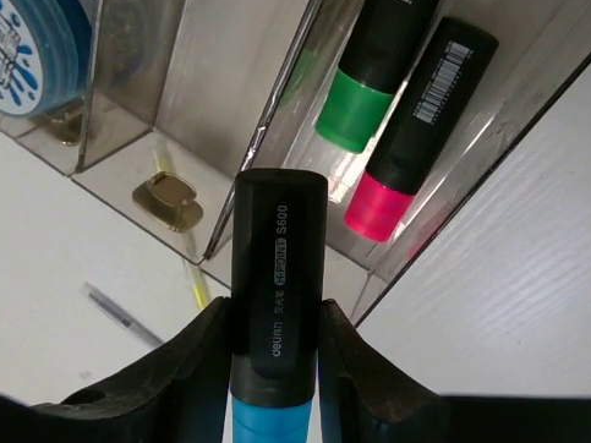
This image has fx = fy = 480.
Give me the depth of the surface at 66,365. 51.6 cm
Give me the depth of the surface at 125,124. 26.4 cm
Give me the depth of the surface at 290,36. 22.6 cm
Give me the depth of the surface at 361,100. 20.7 cm
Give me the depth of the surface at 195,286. 35.0 cm
